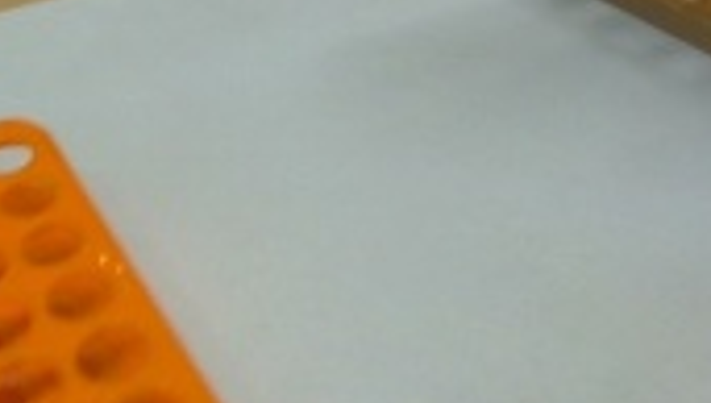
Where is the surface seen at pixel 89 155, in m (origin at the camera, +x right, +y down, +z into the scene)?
(-0.108, -0.018, 0.359)

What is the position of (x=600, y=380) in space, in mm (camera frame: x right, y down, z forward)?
(77, 56, 303)

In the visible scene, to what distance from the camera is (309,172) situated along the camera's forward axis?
0.366 meters

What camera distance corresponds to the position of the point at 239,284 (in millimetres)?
316

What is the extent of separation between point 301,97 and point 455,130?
0.070 m

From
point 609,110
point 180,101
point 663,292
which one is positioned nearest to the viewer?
point 663,292

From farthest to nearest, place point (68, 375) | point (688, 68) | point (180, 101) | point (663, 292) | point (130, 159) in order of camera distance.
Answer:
point (688, 68), point (180, 101), point (130, 159), point (663, 292), point (68, 375)

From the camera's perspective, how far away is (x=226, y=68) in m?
0.418

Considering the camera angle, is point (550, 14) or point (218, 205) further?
point (550, 14)

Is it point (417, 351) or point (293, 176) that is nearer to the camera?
point (417, 351)

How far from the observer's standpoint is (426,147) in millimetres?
387

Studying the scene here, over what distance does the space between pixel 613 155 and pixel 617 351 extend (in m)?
0.110

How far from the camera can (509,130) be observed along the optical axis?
0.402 m

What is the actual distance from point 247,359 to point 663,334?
0.459 ft

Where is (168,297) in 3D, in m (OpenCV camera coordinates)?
(-0.064, 0.032, 0.308)

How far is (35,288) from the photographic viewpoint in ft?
0.788

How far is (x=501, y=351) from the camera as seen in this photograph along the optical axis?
0.307m

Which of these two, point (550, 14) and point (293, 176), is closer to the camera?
point (293, 176)

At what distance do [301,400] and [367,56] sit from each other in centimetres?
20.4

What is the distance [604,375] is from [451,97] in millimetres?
157

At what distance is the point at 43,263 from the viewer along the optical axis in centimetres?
25.2

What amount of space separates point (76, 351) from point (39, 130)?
9.5 cm

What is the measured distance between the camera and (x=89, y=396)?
0.217m
